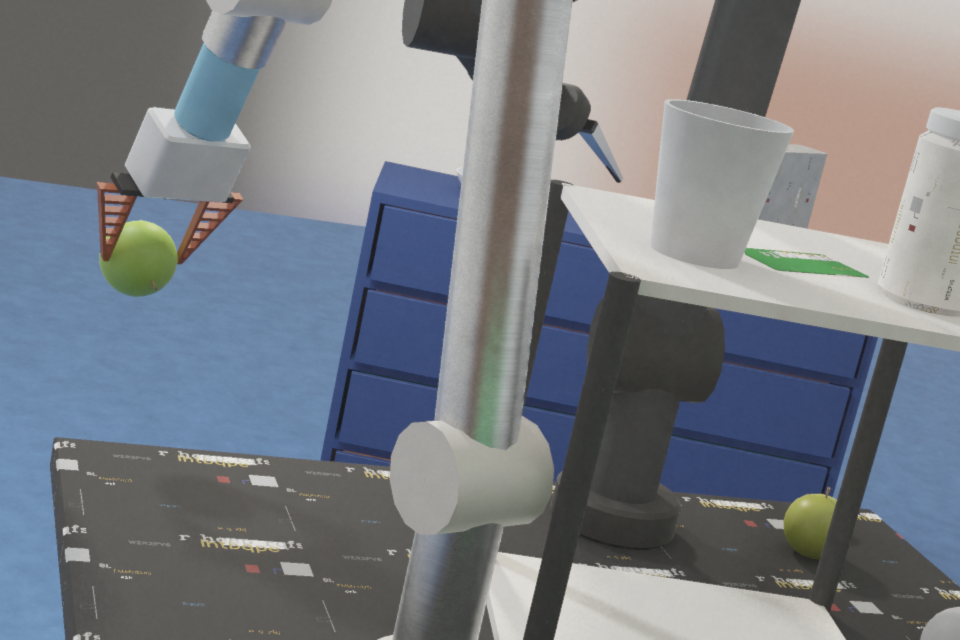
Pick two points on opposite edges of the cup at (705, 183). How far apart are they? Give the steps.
True size ≈ 7.2 cm
Edge pixels: (658, 172), (765, 199)
Size in pixels = √((765 - 658)² + (199 - 172)²) = 110 px
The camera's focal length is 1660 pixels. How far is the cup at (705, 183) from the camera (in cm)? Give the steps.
Depth = focal length · true size / size in pixels = 1660 · 7.2 / 110 = 108.7 cm
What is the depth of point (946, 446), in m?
4.831
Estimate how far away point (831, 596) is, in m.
1.397
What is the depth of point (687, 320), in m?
1.417
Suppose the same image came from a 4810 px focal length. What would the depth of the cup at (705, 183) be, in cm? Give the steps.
Depth = focal length · true size / size in pixels = 4810 · 7.2 / 110 = 314.8 cm
